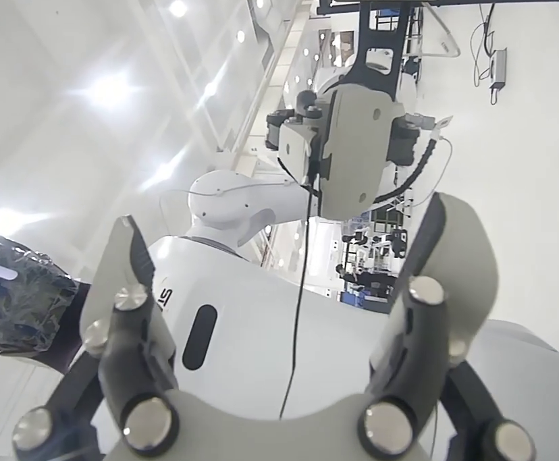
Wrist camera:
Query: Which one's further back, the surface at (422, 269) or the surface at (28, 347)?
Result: The surface at (28, 347).
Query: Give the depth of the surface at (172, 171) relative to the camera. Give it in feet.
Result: 16.2 feet.
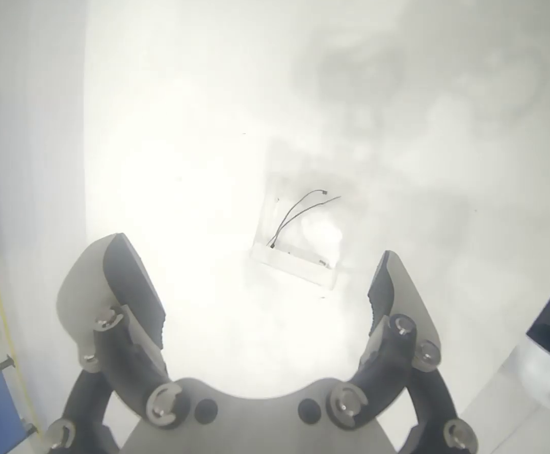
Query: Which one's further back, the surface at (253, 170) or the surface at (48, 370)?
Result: The surface at (48, 370).
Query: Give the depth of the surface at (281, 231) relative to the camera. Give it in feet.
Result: 0.9 feet.
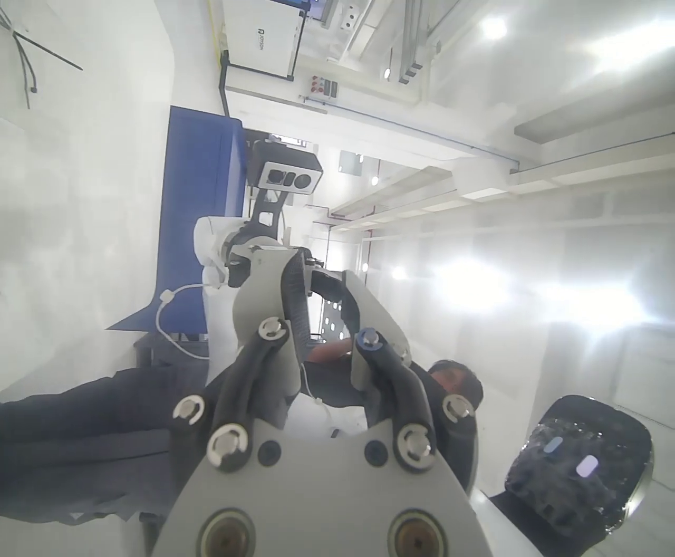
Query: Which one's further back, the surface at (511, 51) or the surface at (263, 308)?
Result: The surface at (511, 51).
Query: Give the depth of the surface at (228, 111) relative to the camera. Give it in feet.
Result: 13.5 feet.
